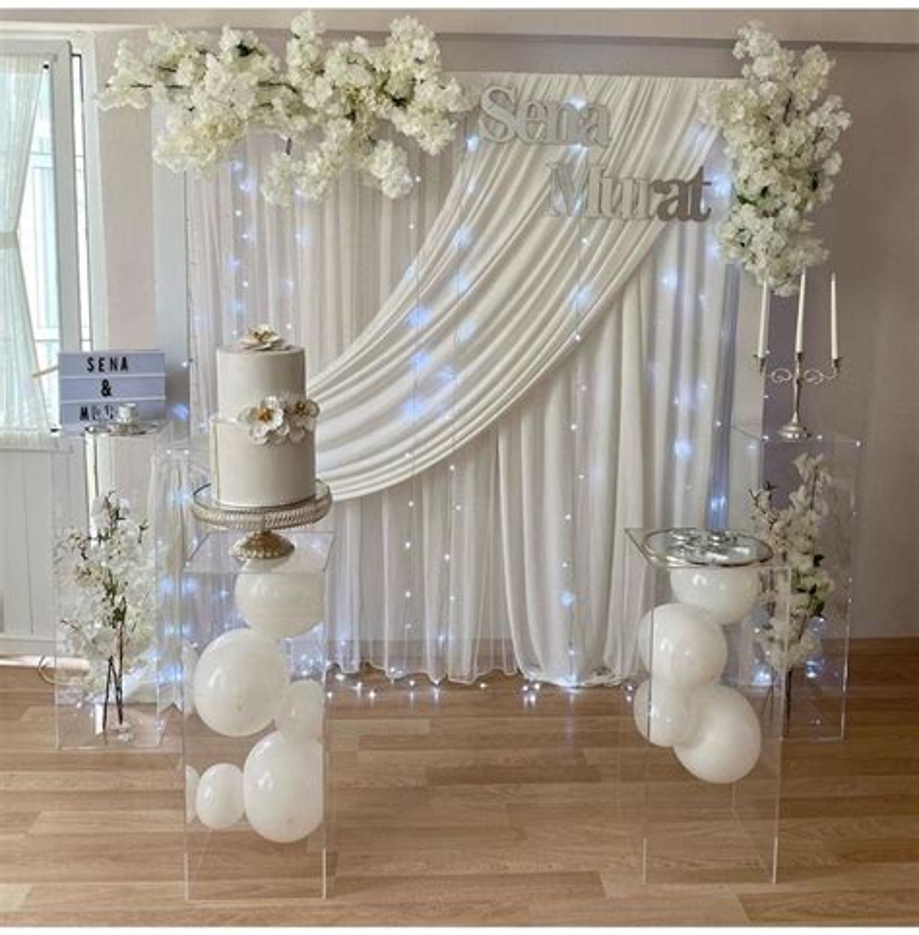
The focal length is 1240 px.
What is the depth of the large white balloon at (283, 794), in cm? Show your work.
Edges: (283, 731), (283, 844)
Physical span ≈ 27.2 cm
Apparent span = 844 - 731 = 113 px
Depth = focal length × physical span / apparent span = 1240 × 27.2 / 113 = 298.5 cm
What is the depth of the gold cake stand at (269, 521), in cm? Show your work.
Edges: (191, 511), (331, 507)
Physical span ≈ 32.4 cm
Apparent span = √((331 - 191)² + (511 - 507)²) = 140 px
Depth = focal length × physical span / apparent span = 1240 × 32.4 / 140 = 287.0 cm
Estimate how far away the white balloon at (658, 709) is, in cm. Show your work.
Edges: (658, 681), (658, 746)
Physical span ≈ 16.3 cm
Apparent span = 746 - 681 = 65 px
Depth = focal length × physical span / apparent span = 1240 × 16.3 / 65 = 311.0 cm
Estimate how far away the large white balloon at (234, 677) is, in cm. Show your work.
Edges: (240, 628), (240, 738)
Physical span ≈ 25.7 cm
Apparent span = 738 - 628 = 110 px
Depth = focal length × physical span / apparent span = 1240 × 25.7 / 110 = 289.7 cm
